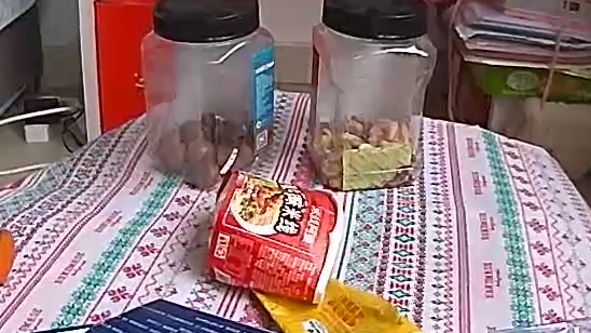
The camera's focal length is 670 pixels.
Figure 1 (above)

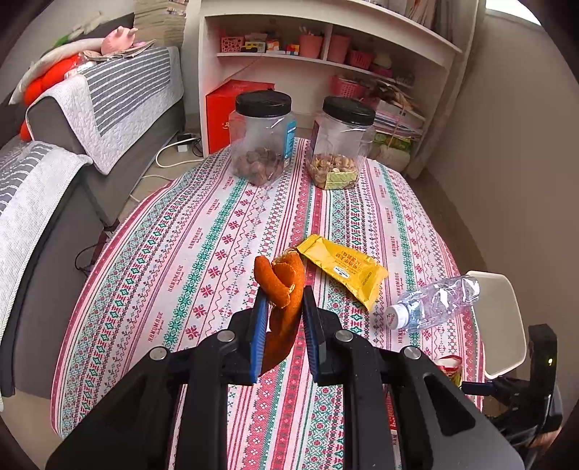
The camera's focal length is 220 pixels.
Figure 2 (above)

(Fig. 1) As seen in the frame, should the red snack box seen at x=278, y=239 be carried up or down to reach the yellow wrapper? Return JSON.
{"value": "down"}

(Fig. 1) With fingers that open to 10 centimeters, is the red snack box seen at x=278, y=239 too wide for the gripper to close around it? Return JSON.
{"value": false}

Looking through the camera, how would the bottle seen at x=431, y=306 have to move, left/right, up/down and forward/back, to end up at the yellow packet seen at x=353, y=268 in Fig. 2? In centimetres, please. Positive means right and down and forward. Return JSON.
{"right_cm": -9.4, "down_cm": -4.6, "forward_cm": 7.0}

